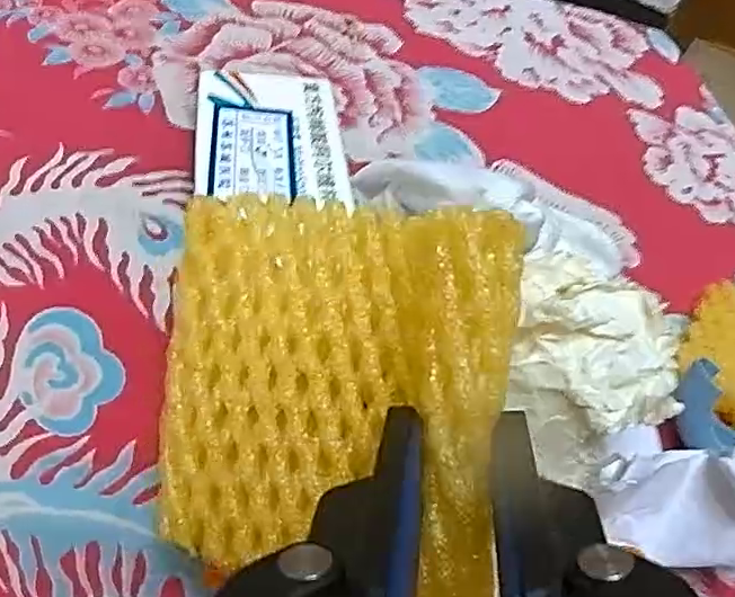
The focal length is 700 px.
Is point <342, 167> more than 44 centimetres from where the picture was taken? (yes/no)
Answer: no
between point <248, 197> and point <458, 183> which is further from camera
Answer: point <458, 183>
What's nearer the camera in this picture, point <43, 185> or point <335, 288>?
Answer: point <335, 288>
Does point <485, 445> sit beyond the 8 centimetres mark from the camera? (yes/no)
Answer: yes
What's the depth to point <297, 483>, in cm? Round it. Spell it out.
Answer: twelve centimetres
